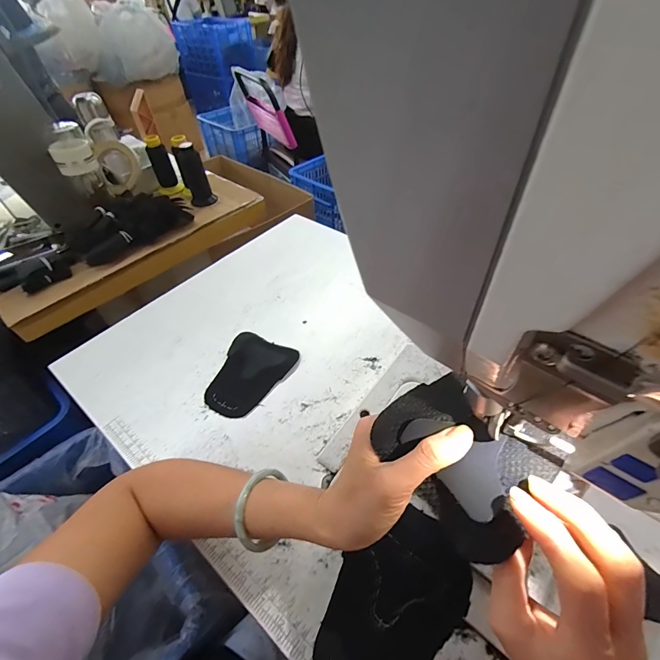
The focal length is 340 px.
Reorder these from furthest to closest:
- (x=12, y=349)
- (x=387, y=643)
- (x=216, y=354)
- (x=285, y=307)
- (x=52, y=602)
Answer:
(x=12, y=349), (x=285, y=307), (x=216, y=354), (x=387, y=643), (x=52, y=602)

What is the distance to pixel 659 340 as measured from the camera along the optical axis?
84mm

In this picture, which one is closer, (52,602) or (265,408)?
(52,602)

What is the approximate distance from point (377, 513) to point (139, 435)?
34.5cm

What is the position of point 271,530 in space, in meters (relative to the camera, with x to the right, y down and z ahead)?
(-0.043, 0.149, 0.256)

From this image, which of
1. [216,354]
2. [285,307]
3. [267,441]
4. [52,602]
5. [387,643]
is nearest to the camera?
[52,602]

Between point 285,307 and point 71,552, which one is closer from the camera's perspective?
point 71,552

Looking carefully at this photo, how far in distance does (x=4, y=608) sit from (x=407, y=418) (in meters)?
0.257

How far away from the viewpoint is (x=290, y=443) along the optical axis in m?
0.420

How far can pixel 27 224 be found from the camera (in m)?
0.706

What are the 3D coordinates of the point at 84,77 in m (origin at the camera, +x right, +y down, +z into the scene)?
(-1.228, -1.267, 1.728)

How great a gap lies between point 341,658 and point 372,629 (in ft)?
0.098

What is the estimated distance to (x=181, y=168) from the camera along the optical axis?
2.435 feet

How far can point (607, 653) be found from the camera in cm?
15.4

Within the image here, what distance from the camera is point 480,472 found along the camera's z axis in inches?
8.13

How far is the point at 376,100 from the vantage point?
23.36 inches

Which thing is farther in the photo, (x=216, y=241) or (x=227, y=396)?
(x=216, y=241)

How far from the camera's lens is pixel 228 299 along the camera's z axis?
0.571m

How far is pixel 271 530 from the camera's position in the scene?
0.840ft

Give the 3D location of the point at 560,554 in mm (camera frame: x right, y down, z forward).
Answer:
(108, 105, 161)

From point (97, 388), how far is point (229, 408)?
0.198 m

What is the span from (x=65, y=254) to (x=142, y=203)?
16.8 centimetres

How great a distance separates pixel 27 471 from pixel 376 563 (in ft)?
2.039
